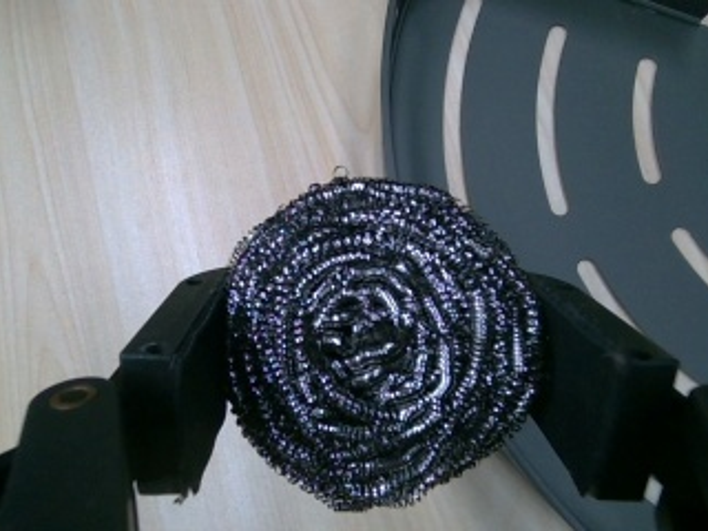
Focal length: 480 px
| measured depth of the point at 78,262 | 0.216m |
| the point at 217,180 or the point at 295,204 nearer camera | The point at 295,204 |
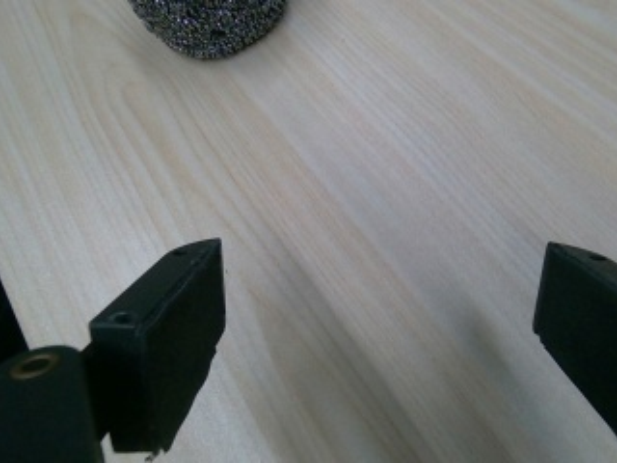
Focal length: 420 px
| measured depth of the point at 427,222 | 0.133m |
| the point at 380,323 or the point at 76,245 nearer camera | The point at 380,323 |
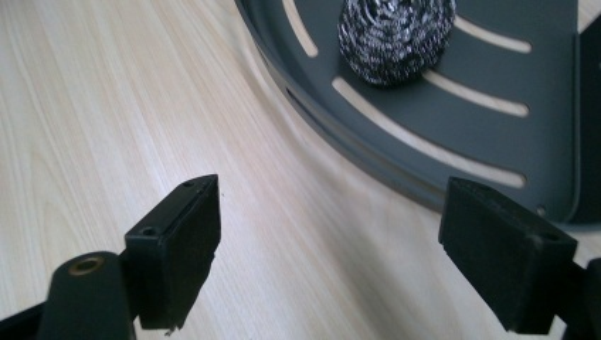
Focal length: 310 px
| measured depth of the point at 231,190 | 0.181m |
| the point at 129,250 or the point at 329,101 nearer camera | The point at 129,250 |
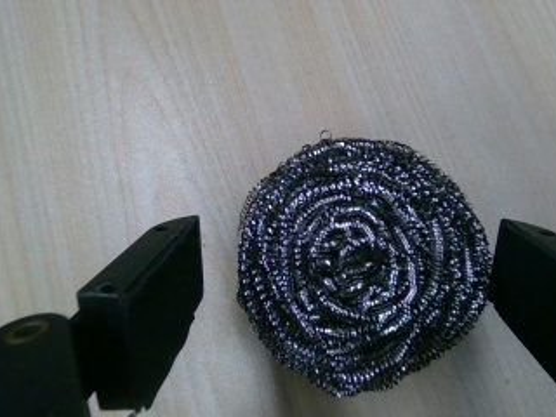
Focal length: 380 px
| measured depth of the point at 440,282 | 0.078m |
